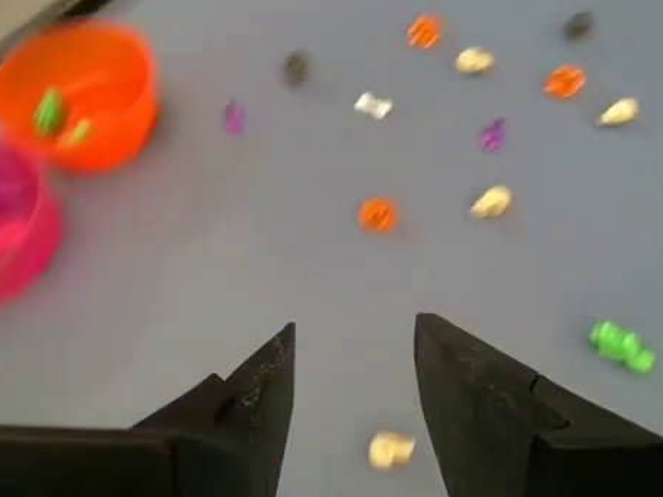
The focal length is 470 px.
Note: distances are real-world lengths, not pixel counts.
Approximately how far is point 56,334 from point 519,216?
311 millimetres

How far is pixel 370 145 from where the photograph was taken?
0.351 metres

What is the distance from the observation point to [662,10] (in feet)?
1.350

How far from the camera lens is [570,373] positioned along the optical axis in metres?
0.278

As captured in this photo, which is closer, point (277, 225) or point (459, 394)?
point (459, 394)

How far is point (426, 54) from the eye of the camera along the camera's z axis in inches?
15.42

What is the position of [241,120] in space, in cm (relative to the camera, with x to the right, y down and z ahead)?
(-7.0, -9.9, 36.1)

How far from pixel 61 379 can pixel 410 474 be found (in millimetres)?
210

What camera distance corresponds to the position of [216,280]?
302 millimetres

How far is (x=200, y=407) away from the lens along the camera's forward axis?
0.061 meters

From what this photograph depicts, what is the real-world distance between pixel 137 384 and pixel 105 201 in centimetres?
13.6

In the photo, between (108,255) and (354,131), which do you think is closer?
(108,255)

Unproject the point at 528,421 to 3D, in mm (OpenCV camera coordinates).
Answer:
(26, 23, 63)

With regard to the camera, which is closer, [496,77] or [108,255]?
[108,255]

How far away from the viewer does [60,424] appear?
0.269 m

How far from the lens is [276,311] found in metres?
0.293

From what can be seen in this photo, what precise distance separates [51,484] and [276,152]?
0.327 metres
